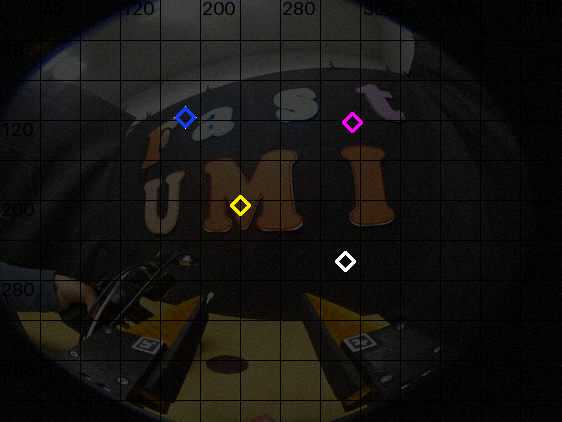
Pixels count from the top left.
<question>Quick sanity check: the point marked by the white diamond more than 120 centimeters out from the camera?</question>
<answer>No</answer>
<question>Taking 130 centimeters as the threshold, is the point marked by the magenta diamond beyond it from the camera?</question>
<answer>No</answer>
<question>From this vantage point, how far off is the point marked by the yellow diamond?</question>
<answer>63.4 centimeters</answer>
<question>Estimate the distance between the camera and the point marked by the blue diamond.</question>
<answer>80.9 centimeters</answer>
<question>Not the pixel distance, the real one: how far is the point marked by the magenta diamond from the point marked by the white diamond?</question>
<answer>54.5 centimeters</answer>
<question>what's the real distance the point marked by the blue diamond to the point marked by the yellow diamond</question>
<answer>69.0 centimeters</answer>
